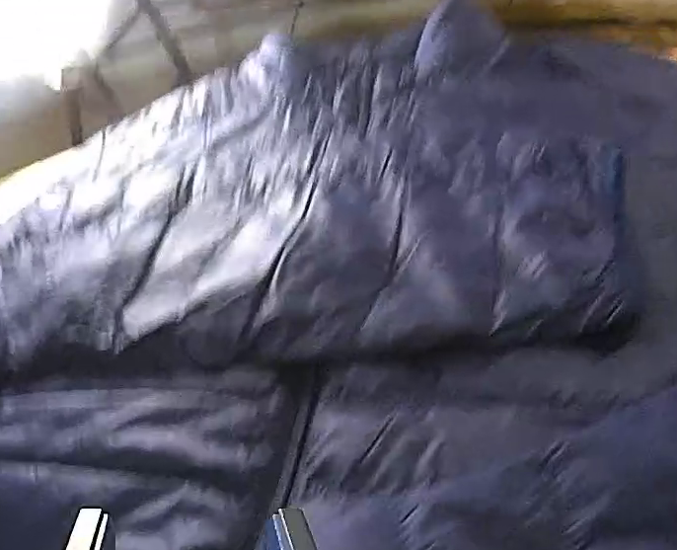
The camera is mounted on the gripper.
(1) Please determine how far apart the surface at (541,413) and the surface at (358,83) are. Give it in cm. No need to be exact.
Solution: It comes to 30 centimetres.
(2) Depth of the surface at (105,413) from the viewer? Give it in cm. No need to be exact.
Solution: About 29 centimetres.
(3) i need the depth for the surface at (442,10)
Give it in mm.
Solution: Around 462 millimetres.
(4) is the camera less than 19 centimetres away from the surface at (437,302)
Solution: no
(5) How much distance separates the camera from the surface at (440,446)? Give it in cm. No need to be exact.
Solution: 22 centimetres from the camera.
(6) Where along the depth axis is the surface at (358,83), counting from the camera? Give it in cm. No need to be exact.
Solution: Its depth is about 44 centimetres.
